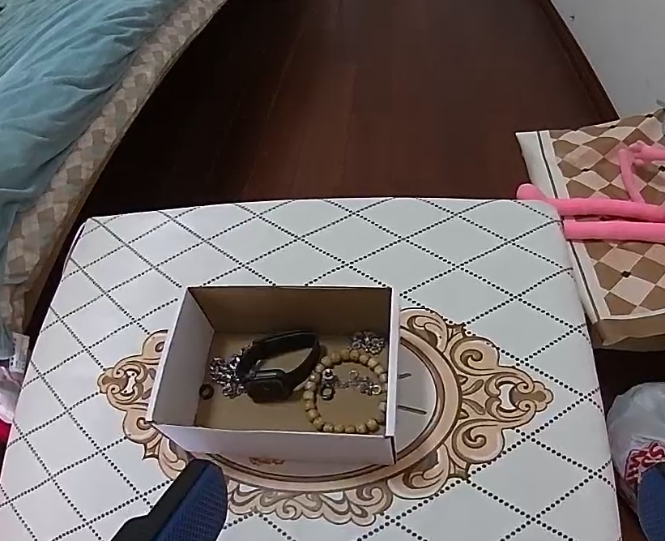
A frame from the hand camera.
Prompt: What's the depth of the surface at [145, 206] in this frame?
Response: 4.2 ft

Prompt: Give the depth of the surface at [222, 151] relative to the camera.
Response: 4.5 ft

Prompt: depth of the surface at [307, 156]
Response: 4.3 ft

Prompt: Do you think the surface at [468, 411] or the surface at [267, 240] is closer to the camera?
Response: the surface at [468, 411]

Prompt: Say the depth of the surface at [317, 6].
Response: 6.4 ft

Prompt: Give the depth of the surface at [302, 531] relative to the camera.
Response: 1.1 ft

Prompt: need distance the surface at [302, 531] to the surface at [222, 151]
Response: 3.9 ft

